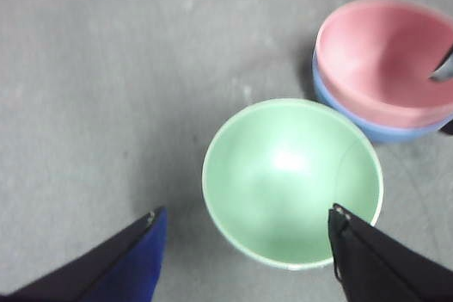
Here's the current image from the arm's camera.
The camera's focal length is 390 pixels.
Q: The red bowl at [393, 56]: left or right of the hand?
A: Right for the red bowl at [393, 56].
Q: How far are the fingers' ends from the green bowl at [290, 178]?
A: The gap is 25.8 centimetres.
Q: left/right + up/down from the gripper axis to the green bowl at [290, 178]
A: Move the gripper 4.2 centimetres right and 10.1 centimetres down.
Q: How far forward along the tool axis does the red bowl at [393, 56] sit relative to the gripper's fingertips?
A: About 32.9 centimetres along the axis.
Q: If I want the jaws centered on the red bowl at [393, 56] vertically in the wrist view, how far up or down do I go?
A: That's 0.5 centimetres up, gripper frame.
